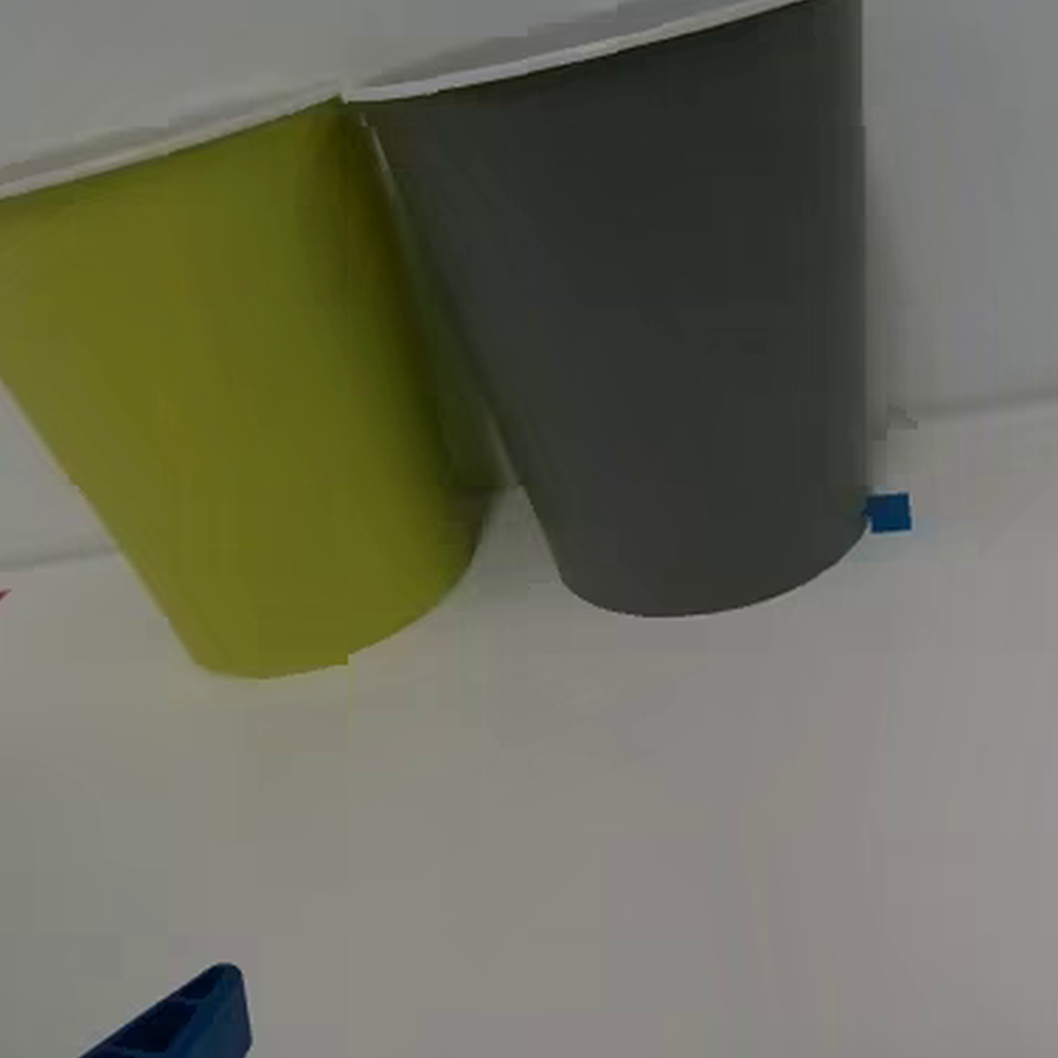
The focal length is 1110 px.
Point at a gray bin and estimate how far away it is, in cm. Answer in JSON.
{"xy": [660, 268], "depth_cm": 39.3}
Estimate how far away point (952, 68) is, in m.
0.515
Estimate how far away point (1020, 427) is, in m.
0.574
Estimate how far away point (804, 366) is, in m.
0.436
